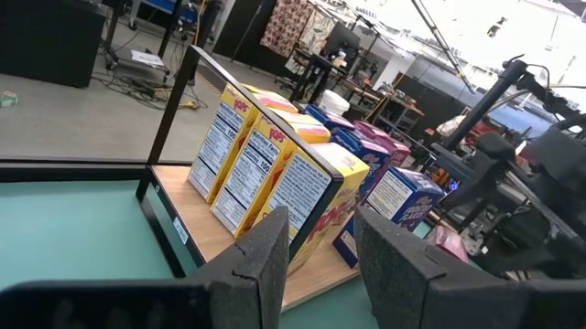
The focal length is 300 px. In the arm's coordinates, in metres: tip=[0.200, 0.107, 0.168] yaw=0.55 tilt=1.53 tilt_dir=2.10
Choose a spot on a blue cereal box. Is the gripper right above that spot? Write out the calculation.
Blue cereal box: pixel (330, 119)
Going straight down, the gripper lands: below the picture
Offset right in the picture: about 0.044 m
Offset up in the picture: about 0.277 m
Picture right, in the arm's axes = (cos(yaw), sin(yaw)) = (cos(0.55), sin(0.55)) = (0.853, 0.523)
Picture up, in the arm's axes = (-sin(yaw), cos(yaw)) = (-0.523, 0.853)
Move = offset right * picture right + offset up * picture up = 0.044 * (0.853, 0.523) + 0.277 * (-0.523, 0.853) = (-0.107, 0.259) m
Goal = tip + move = (0.200, 0.107) + (-0.107, 0.259) = (0.093, 0.366) m
Distance to move = sqrt((-0.107)^2 + 0.259^2) = 0.280 m
Lined up (within 0.02 m)? 0.280 >= 0.02, so no
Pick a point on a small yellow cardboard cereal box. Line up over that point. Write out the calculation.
Small yellow cardboard cereal box: pixel (267, 150)
Going straight down, the gripper lands: below the picture
Offset right in the picture: about -0.017 m
Offset up in the picture: about 0.156 m
Picture right, in the arm's axes = (cos(yaw), sin(yaw)) = (cos(0.55), sin(0.55)) = (0.853, 0.523)
Picture up, in the arm's axes = (-sin(yaw), cos(yaw)) = (-0.523, 0.853)
Move = offset right * picture right + offset up * picture up = -0.017 * (0.853, 0.523) + 0.156 * (-0.523, 0.853) = (-0.096, 0.124) m
Goal = tip + move = (0.200, 0.107) + (-0.096, 0.124) = (0.104, 0.231) m
Distance to move = sqrt((-0.096)^2 + 0.124^2) = 0.157 m
Lined up to begin with (within 0.02 m)? 0.157 >= 0.02, so no
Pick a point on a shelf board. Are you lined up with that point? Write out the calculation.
Shelf board: pixel (324, 272)
Going straight down, the gripper lands: below the picture
Offset right in the picture: about 0.110 m
Offset up in the picture: about 0.173 m
Picture right, in the arm's axes = (cos(yaw), sin(yaw)) = (cos(0.55), sin(0.55)) = (0.853, 0.523)
Picture up, in the arm's axes = (-sin(yaw), cos(yaw)) = (-0.523, 0.853)
Move = offset right * picture right + offset up * picture up = 0.110 * (0.853, 0.523) + 0.173 * (-0.523, 0.853) = (0.003, 0.205) m
Goal = tip + move = (0.200, 0.107) + (0.003, 0.205) = (0.203, 0.312) m
Distance to move = sqrt(0.003^2 + 0.205^2) = 0.205 m
Lined up (within 0.02 m)? 0.205 >= 0.02, so no
